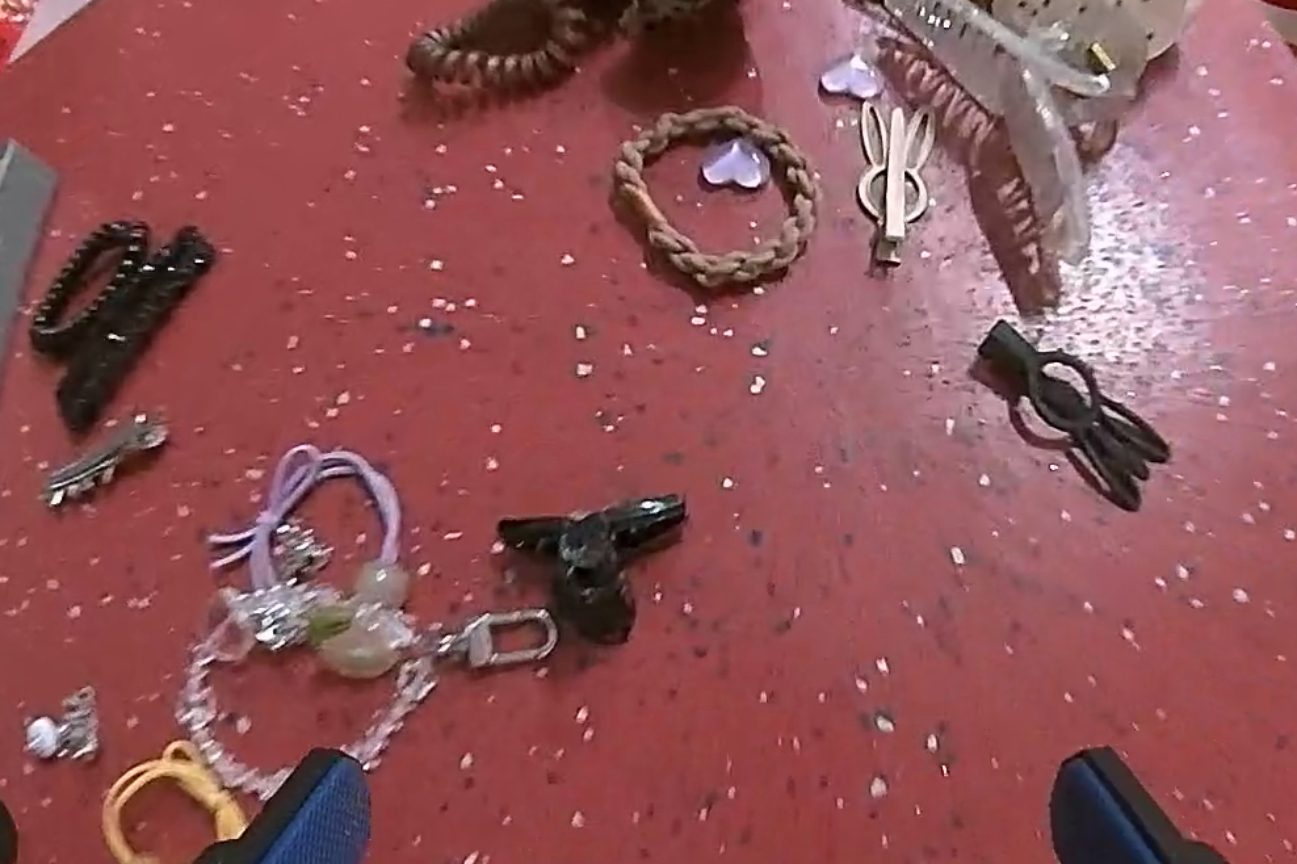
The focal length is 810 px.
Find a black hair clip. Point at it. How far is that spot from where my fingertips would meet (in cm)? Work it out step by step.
Where the fingertips would meet: at (713, 749), depth ~ 12.9 cm
Black hair clip: at (586, 546), depth ~ 17.2 cm
Ahead = object depth - fingertip depth = 17.2 - 12.9 = 4.3 cm
Right of the fingertips ~ -2.7 cm
Down from the fingertips ~ -3.2 cm
Straight-line distance = sqrt(ahead**2 + right**2 + down**2) = sqrt(4.3**2 + (-2.7)**2 + (-3.2)**2) = 6.0 cm
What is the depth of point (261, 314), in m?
0.216
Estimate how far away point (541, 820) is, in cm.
17.7
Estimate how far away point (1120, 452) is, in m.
0.178
